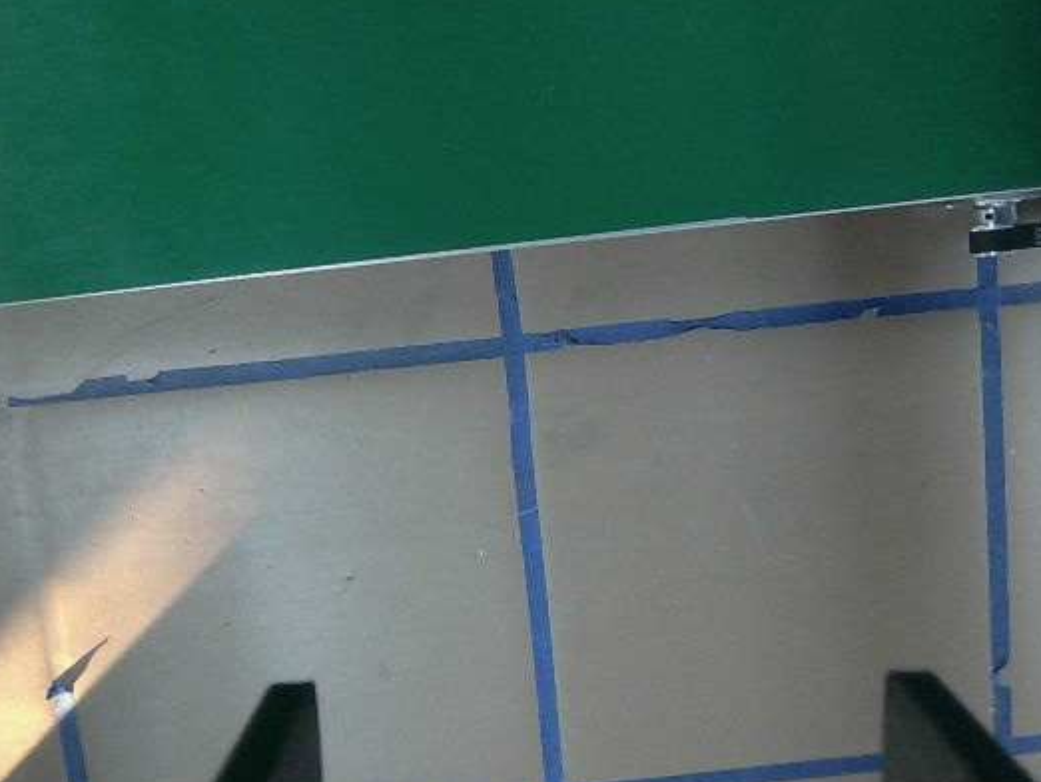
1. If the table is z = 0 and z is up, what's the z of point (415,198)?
7.4 centimeters
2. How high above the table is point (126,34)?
7.0 centimeters
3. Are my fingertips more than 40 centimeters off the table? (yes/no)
no
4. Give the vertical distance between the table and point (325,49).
7.1 centimeters
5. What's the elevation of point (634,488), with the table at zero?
0.0 centimeters
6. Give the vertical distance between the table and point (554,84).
7.3 centimeters
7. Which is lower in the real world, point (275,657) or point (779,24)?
point (275,657)
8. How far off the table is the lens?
45.3 centimeters
